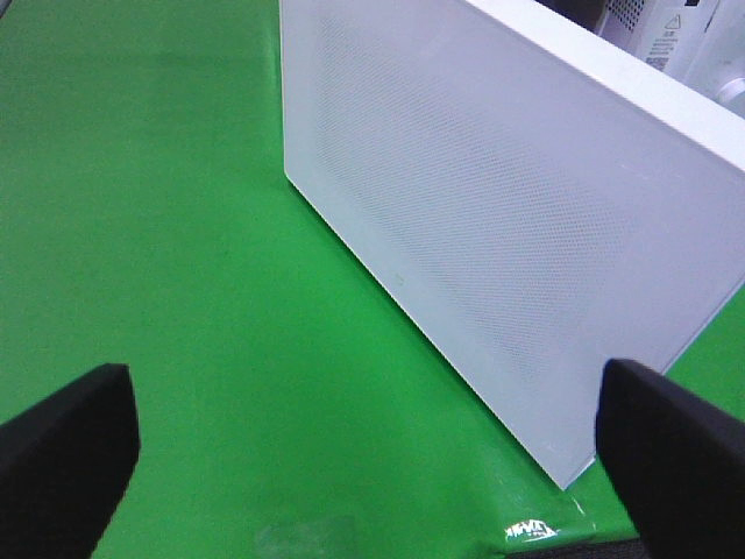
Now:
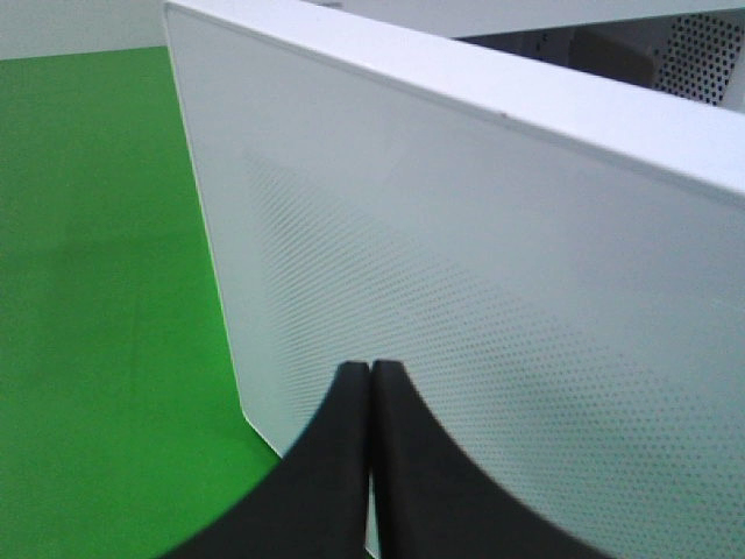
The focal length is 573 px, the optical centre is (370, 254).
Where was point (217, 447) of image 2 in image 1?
[264, 190]
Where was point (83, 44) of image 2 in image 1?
out of view
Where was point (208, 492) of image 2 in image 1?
[257, 210]
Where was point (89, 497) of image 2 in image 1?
[184, 201]
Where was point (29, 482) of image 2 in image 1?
[147, 187]
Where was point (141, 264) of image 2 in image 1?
[219, 76]
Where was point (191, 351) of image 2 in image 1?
[251, 136]
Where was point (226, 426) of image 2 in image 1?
[271, 181]
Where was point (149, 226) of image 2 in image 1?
[226, 50]
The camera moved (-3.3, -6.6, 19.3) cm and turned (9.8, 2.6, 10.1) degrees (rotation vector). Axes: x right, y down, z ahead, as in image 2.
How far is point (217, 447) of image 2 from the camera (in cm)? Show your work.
Same point in image 1: (264, 190)
Lens distortion: small
Without the rotation = (264, 190) rotated by (-9.8, -2.6, -10.1) degrees = (236, 310)
Disparity in y = 310 - 447 = -137 px
Pixels from centre = 310 - 254 = 56 px
Depth = (focal length * move down - pixels from centre * move ahead) / disparity = (573 * (-6.6) - 56 * 19.3) / (-137) = (-3781.8 - 1080.8) / (-137) = -4862.6 / (-137) = 35.5 cm
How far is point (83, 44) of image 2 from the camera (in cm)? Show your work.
Same point in image 1: out of view, so can't triangulate
Depth by eye ~ 82.0 cm
